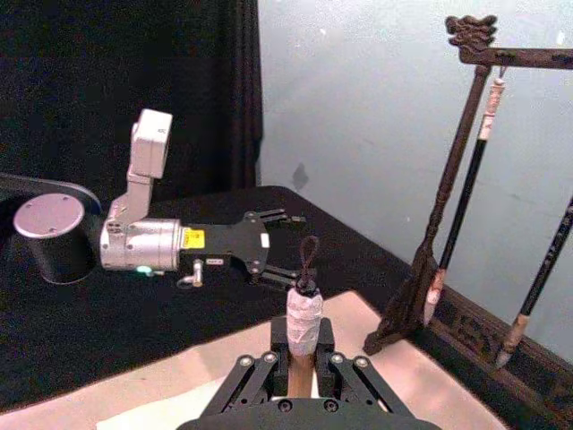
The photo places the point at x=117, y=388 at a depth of 37.0 cm.
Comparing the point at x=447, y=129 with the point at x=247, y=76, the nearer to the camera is the point at x=447, y=129.
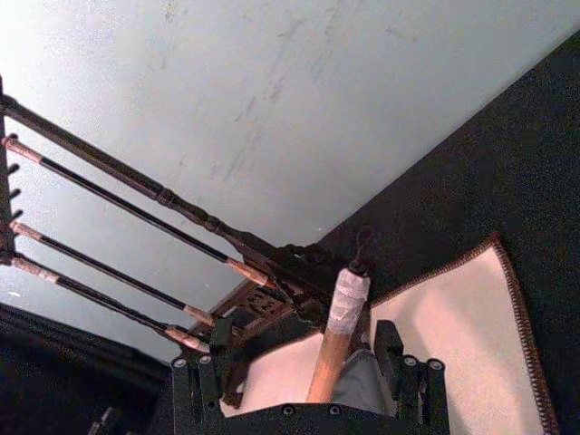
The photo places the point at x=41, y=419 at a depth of 88.7 cm.
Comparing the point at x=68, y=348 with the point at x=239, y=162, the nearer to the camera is the point at x=239, y=162.
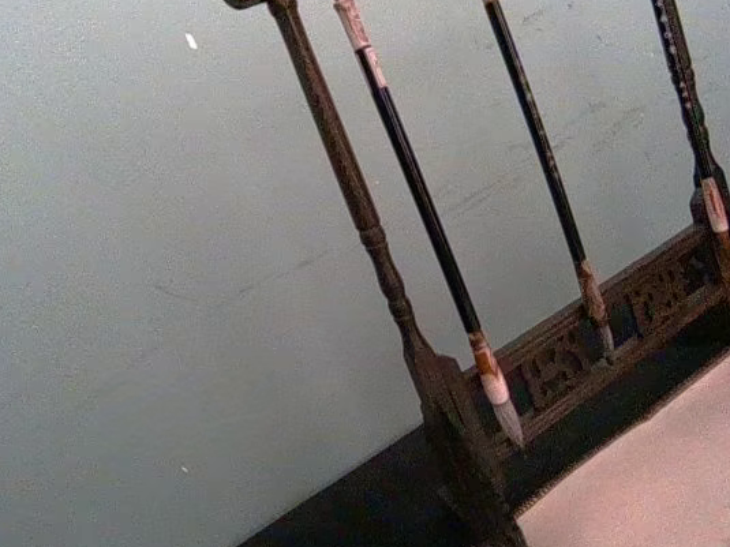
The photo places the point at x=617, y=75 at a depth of 48.3 cm.
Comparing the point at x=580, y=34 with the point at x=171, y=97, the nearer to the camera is the point at x=171, y=97.
